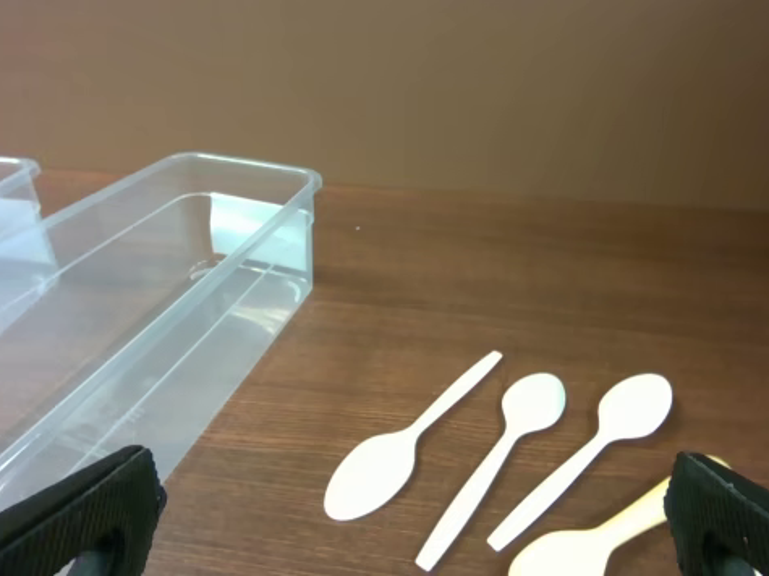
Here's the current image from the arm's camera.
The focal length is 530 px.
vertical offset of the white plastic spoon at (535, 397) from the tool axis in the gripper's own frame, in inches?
It's 5.7 inches down in the gripper's frame.
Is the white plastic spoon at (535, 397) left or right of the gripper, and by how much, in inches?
That's 3.2 inches right.
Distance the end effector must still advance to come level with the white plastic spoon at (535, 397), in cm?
21.8 centimeters ahead.
